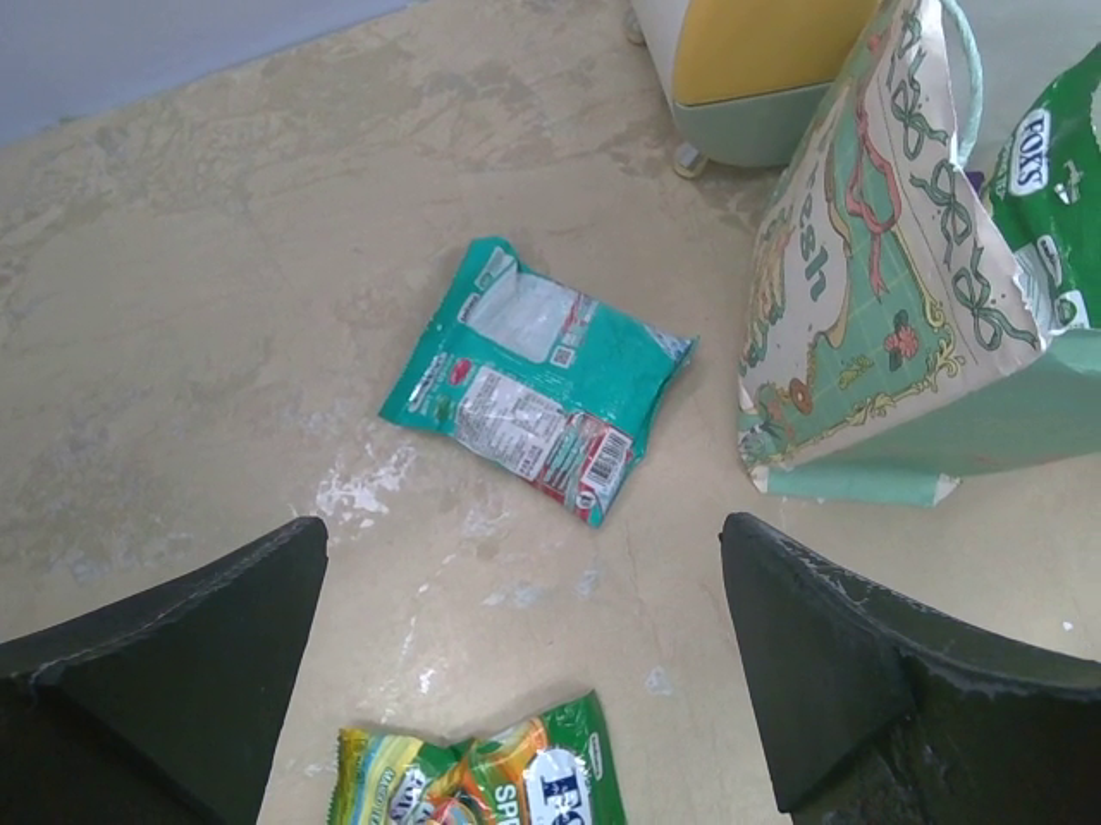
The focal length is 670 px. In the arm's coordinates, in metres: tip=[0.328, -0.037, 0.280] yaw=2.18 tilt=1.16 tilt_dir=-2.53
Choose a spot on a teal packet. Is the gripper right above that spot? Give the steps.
Teal packet: pixel (544, 378)
Where the gripper would land: (539, 603)
Offset right in the picture ≈ 0.002 m
Offset up in the picture ≈ 0.125 m
Picture right, in the arm's axes = (cos(yaw), sin(yaw)) = (cos(2.18), sin(2.18)) = (-0.572, 0.820)
Picture up, in the arm's axes = (-sin(yaw), cos(yaw)) = (-0.820, -0.572)
Move = offset right × picture right + offset up × picture up = 0.002 × (-0.572, 0.820) + 0.125 × (-0.820, -0.572) = (-0.104, -0.070) m
Goal = tip + move = (0.328, -0.037) + (-0.104, -0.070) = (0.224, -0.107) m
Length of the move = √((-0.104)² + (-0.070)²) = 0.125 m
Lined up (within 0.02 m)? 0.125 ≥ 0.02, so no
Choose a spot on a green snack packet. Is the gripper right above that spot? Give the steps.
Green snack packet: pixel (1041, 193)
Where the gripper would land: (539, 603)
Offset right in the picture ≈ 0.209 m
Offset up in the picture ≈ 0.152 m
Picture right, in the arm's axes = (cos(yaw), sin(yaw)) = (cos(2.18), sin(2.18)) = (-0.572, 0.820)
Picture up, in the arm's axes = (-sin(yaw), cos(yaw)) = (-0.820, -0.572)
Move = offset right × picture right + offset up × picture up = 0.209 × (-0.572, 0.820) + 0.152 × (-0.820, -0.572) = (-0.244, 0.084) m
Goal = tip + move = (0.328, -0.037) + (-0.244, 0.084) = (0.084, 0.047) m
Length of the move = √((-0.244)² + 0.084²) = 0.258 m
Lined up (within 0.02 m)? 0.258 ≥ 0.02, so no
